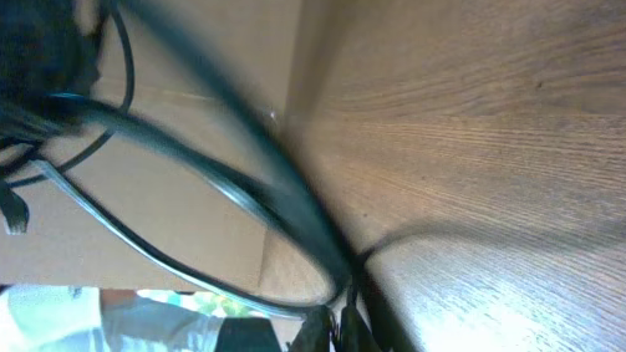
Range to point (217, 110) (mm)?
It's roughly 840 millimeters from the lens.

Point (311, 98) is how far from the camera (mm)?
I'd say 680 millimeters.

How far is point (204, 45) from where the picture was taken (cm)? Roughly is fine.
I'd say 82 centimeters.

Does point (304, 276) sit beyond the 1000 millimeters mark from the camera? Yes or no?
no

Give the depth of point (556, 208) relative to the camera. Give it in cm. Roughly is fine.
20 centimeters, roughly.

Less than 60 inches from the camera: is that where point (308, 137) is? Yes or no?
yes

